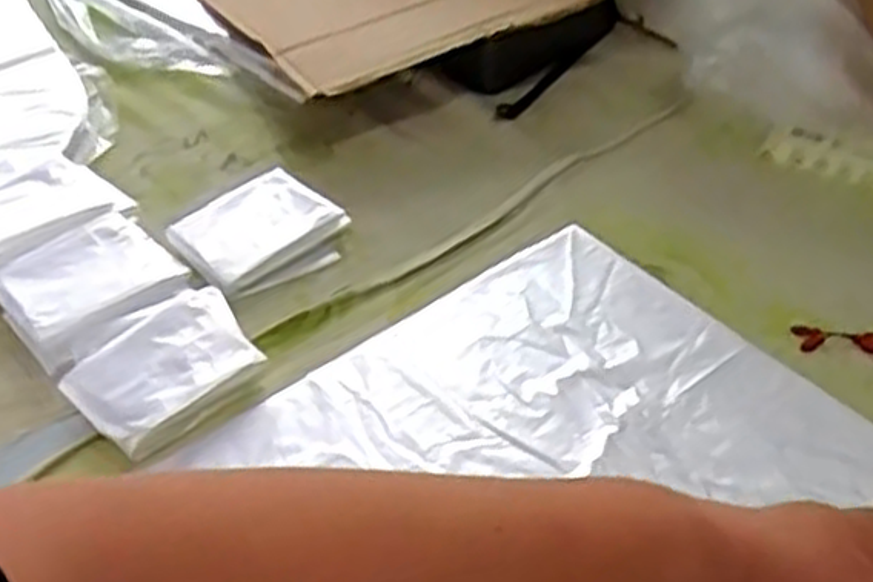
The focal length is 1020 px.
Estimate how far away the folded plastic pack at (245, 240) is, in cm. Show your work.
Edges: (196, 271), (330, 200)
Real span ~ 9.3 cm
Apparent span = sqrt((330 - 196)**2 + (271 - 200)**2) = 152 px
Depth = focal length * real span / apparent span = 1020 * 9.3 / 152 = 62.4 cm
